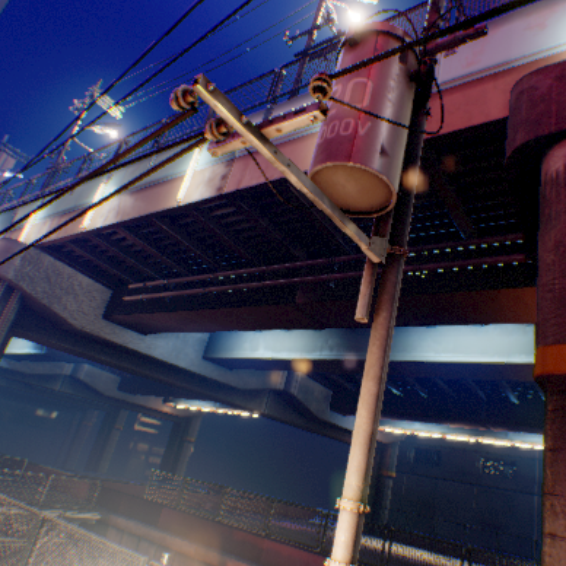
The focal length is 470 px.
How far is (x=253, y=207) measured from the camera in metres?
12.7

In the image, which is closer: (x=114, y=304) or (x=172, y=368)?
(x=114, y=304)

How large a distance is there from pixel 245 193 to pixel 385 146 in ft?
26.9

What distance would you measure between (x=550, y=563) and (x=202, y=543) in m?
17.4

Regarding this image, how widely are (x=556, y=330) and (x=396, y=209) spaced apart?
224 cm

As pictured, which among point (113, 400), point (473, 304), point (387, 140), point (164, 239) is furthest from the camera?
point (113, 400)

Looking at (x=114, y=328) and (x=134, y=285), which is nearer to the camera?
(x=134, y=285)

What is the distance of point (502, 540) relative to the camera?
38.8 meters

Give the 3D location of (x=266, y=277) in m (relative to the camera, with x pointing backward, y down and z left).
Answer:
(-15.08, -0.17, 0.44)

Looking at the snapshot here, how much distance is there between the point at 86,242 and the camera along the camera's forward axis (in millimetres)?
18526

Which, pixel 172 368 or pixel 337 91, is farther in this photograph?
pixel 172 368

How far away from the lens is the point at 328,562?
3.58m

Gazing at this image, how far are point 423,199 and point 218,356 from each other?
15.7 metres

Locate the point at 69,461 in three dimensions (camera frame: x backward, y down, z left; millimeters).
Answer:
(-80076, 28494, 33282)

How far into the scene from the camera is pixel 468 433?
29713mm

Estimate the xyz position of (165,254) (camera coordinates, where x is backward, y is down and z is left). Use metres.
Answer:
(-16.86, -0.98, 3.91)

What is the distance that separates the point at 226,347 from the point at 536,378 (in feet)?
63.8

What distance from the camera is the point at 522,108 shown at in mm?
6226

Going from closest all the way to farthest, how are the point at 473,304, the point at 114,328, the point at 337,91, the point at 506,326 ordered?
the point at 337,91 → the point at 473,304 → the point at 506,326 → the point at 114,328

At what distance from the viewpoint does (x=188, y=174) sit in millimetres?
13417

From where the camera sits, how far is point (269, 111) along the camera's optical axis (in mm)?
12298

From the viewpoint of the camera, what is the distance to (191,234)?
15427 millimetres

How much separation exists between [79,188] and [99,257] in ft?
8.63
